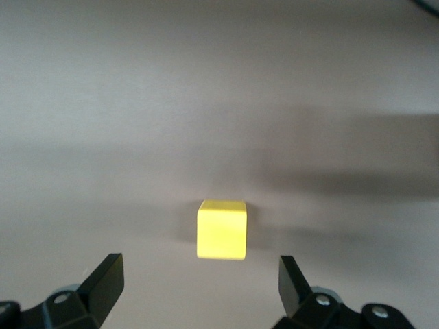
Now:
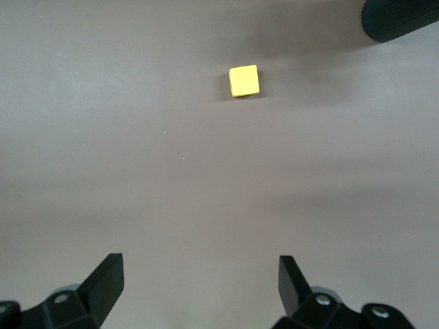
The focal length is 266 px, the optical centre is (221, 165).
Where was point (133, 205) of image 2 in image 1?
out of view
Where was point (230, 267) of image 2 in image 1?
out of view
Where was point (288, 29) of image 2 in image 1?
[313, 149]
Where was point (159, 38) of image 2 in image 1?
[98, 128]
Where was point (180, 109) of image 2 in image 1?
[114, 243]
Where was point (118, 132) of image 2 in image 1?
[9, 260]
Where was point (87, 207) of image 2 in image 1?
out of view
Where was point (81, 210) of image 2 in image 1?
out of view
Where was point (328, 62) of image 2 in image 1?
[373, 213]
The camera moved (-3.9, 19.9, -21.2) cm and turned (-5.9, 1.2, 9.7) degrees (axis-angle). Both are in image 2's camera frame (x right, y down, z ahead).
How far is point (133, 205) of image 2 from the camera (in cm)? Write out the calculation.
In image 1: out of view, so can't triangulate
Depth by eye ≈ 58.5 cm
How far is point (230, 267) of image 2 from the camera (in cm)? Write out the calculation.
In image 1: out of view, so can't triangulate
Depth by eye ≈ 61.5 cm
